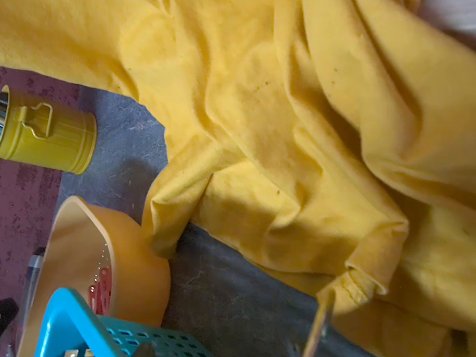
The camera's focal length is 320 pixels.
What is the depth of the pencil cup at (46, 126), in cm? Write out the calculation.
Physical size ≈ 8.5 cm
Edges: (37, 165), (52, 103)
Size in pixels = sqrt((52 - 37)^2 + (165 - 103)^2) = 64 px
Distance = focal length * physical size / size in pixels = 320 * 8.5 / 64 = 42.5 cm
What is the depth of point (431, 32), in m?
0.12
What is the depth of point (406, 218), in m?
0.14
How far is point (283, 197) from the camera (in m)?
0.22
